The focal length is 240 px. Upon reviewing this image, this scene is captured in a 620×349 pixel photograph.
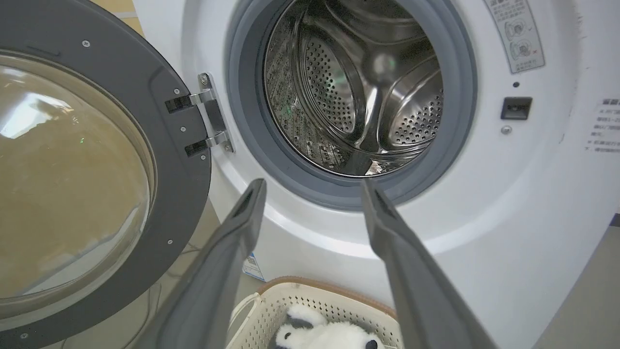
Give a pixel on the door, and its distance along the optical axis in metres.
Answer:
[179, 160], 0.375 metres

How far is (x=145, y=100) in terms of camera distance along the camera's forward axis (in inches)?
12.68

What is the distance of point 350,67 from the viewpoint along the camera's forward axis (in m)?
0.622

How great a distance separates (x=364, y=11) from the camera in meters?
0.543

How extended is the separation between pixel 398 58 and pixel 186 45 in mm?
464

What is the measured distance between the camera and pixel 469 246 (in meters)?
0.294

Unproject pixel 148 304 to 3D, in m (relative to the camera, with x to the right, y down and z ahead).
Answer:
(-0.458, 0.372, 0.667)

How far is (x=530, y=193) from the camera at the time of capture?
23.5 cm

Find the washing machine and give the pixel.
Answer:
(532, 204)

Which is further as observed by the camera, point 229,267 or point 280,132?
point 280,132

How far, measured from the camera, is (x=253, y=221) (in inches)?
3.51

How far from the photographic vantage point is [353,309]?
1.429 ft

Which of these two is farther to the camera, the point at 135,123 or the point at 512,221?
the point at 135,123

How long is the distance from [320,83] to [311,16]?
166 mm

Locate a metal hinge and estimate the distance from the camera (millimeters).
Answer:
(209,116), 398 millimeters

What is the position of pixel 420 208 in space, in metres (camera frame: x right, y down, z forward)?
(0.153, 0.045, 0.320)

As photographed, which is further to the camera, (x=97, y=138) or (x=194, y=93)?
(x=194, y=93)

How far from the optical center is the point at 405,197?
1.062 ft

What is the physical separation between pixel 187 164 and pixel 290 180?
17.1 cm

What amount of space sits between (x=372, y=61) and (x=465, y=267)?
50.7 cm
